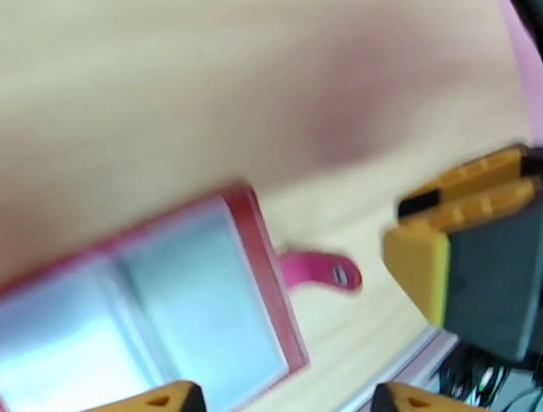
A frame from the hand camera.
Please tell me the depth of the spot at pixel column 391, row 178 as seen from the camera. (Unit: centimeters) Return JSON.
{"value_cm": 25.9}
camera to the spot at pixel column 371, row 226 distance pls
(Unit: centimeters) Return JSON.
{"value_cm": 24.6}
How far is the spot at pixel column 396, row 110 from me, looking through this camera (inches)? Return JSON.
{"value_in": 10.4}
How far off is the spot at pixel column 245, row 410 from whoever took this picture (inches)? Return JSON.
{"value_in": 7.5}
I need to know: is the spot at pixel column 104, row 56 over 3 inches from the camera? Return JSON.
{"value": true}
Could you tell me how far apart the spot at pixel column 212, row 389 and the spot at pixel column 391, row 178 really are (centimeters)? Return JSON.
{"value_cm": 17.5}
